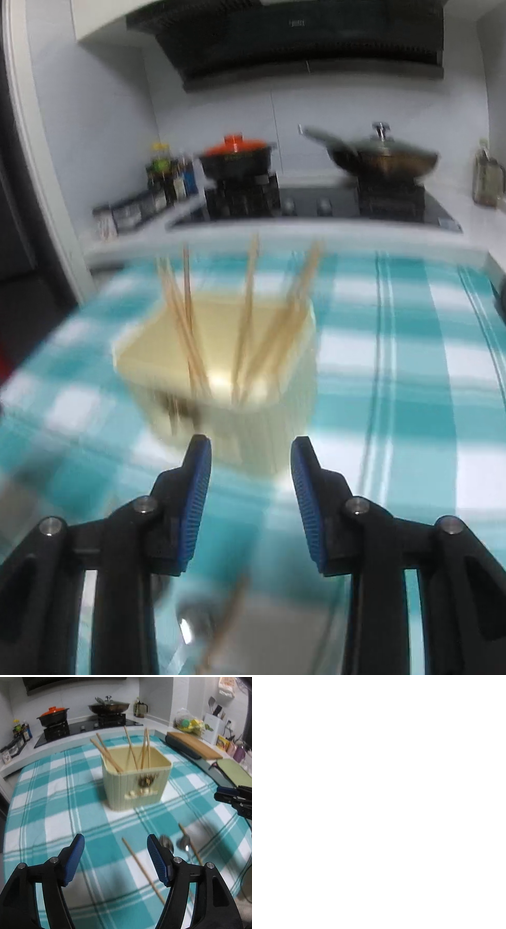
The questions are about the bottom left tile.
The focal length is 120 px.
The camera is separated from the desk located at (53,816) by 29.7 cm.
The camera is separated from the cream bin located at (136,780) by 25.1 cm.
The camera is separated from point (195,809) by 34.2 cm.
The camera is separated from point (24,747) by 56.1 cm.
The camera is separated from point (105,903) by 17.5 cm.
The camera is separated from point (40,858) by 21.6 cm.
